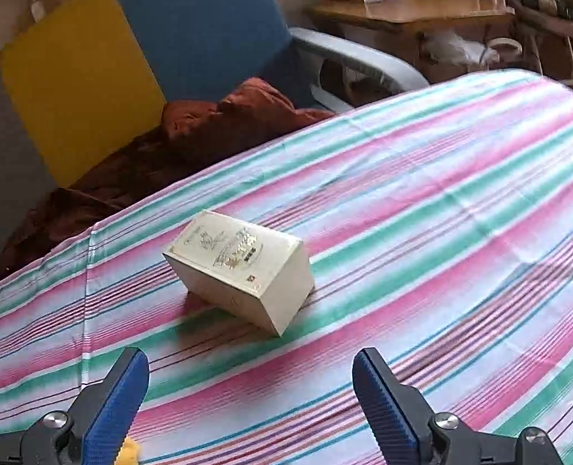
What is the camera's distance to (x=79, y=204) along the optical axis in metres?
0.564

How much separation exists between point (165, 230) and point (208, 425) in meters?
0.210

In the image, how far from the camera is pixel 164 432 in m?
0.188

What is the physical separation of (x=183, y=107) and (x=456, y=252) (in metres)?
0.599

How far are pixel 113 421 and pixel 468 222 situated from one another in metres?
0.281

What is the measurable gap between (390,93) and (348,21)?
0.449 metres

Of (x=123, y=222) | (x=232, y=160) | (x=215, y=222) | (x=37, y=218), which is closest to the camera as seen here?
(x=215, y=222)

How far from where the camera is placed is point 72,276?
323 mm

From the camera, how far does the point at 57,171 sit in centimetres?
75.7

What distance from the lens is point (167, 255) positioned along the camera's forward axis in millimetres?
241

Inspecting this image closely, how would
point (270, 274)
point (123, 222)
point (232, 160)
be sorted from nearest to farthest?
point (270, 274) → point (123, 222) → point (232, 160)

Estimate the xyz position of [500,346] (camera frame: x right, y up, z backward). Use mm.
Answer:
(143, -70, -181)

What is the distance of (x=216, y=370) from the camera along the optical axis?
21.8 cm

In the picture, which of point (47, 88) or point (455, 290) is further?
point (47, 88)

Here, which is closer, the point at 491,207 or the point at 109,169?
the point at 491,207

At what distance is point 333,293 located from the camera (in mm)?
245

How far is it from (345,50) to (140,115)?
0.517m

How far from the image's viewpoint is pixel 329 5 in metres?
0.947

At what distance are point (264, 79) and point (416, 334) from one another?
78.8 cm

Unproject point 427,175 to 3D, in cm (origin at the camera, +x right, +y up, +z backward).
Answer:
(13.8, 5.7, -30.8)

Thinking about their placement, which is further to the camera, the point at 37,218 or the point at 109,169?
the point at 109,169

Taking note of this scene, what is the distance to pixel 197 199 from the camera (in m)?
0.361

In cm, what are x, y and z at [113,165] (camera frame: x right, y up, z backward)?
(-39.4, 16.3, -70.3)
